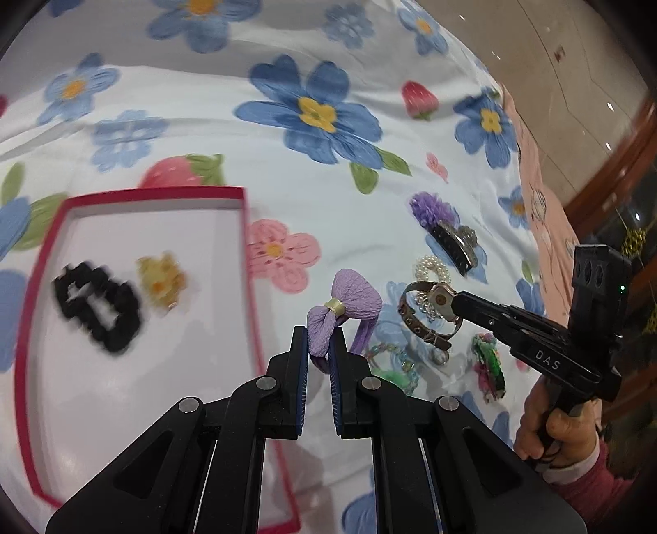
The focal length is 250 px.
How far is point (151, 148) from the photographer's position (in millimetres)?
238

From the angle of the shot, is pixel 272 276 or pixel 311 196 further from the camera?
pixel 311 196

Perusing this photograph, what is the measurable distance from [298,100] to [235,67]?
0.127 metres

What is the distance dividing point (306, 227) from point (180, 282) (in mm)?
139

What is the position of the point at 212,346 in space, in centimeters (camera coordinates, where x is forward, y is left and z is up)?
(17.3, 7.7, -5.7)

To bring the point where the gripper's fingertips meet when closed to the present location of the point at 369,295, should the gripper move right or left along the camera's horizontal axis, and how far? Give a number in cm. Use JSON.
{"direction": "right", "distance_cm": 2.7}

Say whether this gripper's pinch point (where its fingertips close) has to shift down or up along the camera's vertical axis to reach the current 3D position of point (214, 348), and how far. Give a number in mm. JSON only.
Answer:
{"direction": "down", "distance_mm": 24}

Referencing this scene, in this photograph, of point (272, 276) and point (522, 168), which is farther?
point (522, 168)

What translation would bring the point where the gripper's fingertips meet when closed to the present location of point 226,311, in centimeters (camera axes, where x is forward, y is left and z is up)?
(6.1, 7.1, 0.2)

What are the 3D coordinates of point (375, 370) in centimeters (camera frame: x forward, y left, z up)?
(21.0, -5.3, -9.0)

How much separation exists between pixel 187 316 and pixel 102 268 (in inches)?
3.46

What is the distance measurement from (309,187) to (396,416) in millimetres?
273

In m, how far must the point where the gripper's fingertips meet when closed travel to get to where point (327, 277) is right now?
0.117

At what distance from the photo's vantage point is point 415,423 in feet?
0.204

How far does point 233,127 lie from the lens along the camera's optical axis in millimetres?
292

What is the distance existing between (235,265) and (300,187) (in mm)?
130

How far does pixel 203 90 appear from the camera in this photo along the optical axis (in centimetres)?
28.5

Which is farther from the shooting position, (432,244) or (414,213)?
(414,213)

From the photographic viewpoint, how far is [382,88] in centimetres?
43.2

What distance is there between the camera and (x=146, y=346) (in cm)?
15.3

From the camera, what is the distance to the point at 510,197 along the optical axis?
20.56 inches

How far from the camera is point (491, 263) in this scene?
1.335 ft

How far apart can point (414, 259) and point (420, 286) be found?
0.352ft

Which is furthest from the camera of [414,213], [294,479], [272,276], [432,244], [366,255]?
[414,213]

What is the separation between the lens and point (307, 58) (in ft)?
1.103

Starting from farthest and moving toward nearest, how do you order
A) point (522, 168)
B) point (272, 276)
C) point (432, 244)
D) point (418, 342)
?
point (522, 168) → point (432, 244) → point (418, 342) → point (272, 276)

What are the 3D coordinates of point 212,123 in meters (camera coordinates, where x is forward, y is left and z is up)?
(0.281, 0.140, 0.197)
